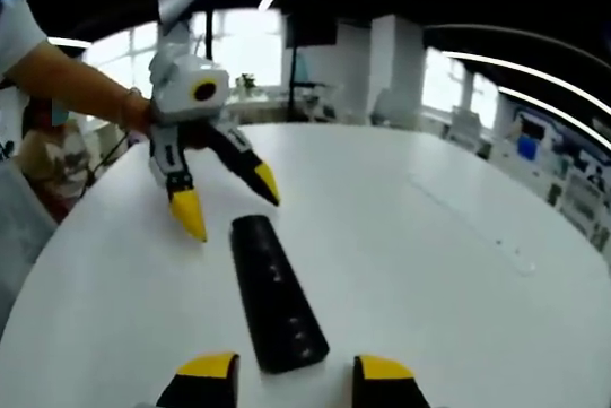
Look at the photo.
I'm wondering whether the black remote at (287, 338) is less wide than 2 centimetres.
Nope
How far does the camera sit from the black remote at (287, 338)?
129 millimetres
